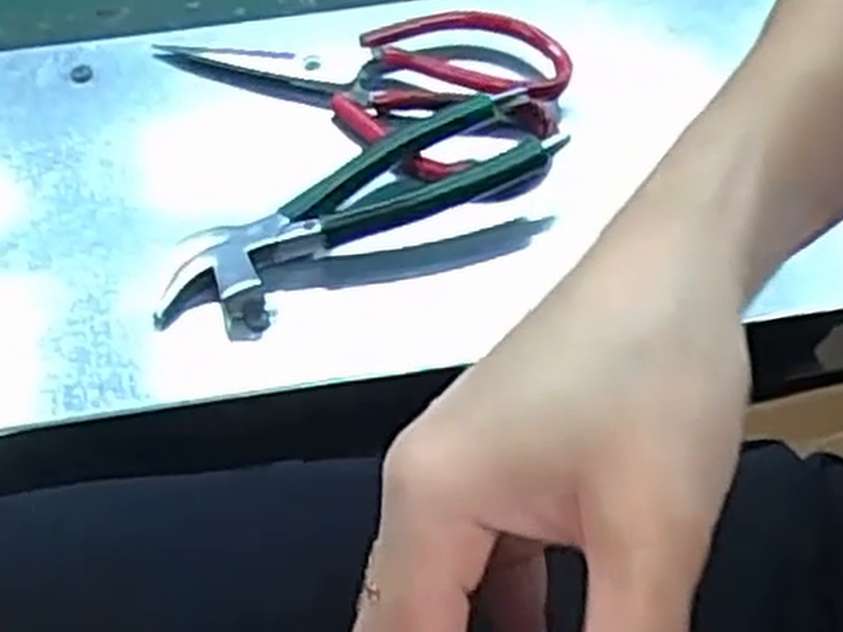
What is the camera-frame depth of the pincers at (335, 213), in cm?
46.2
